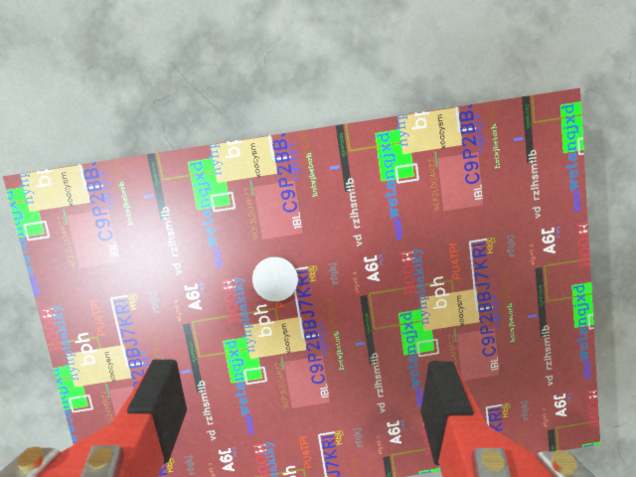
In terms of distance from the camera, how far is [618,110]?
0.188 meters

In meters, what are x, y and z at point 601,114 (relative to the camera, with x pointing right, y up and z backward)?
(0.133, 0.058, -0.188)

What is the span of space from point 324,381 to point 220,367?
0.047 m

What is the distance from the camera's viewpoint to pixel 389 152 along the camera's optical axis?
16.7 centimetres

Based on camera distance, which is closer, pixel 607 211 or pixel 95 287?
pixel 95 287

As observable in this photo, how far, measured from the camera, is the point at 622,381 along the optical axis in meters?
0.207

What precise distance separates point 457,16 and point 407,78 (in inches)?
1.35

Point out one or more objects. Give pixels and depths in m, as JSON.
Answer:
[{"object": "book", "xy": [367, 301], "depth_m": 0.176}, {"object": "coin", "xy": [274, 278], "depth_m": 0.171}]

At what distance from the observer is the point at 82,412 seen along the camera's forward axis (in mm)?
178

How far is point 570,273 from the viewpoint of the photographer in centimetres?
17.7

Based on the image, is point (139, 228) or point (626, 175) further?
point (626, 175)

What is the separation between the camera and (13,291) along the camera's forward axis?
0.190m

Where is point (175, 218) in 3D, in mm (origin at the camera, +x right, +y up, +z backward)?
(-60, 9, -168)

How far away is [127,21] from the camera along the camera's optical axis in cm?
17.5

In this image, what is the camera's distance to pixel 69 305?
171 millimetres

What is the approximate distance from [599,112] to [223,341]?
20.3 cm

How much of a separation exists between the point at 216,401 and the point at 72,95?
0.496ft
